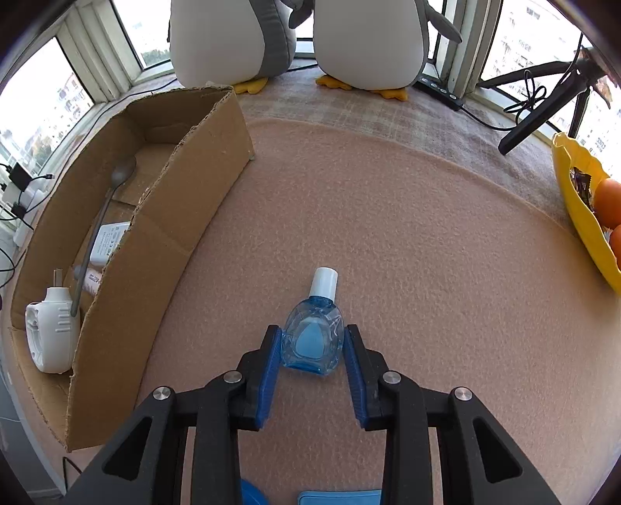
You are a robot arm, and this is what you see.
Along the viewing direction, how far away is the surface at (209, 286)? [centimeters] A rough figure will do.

About 14 cm from the camera.

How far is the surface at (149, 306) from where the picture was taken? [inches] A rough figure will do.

It's about 5 in away.

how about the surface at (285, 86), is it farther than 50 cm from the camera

No

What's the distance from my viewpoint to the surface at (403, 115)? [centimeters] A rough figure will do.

Roughly 19 cm.

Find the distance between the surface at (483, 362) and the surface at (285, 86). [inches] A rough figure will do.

Looks like 13 in.

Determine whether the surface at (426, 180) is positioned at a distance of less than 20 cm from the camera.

Yes

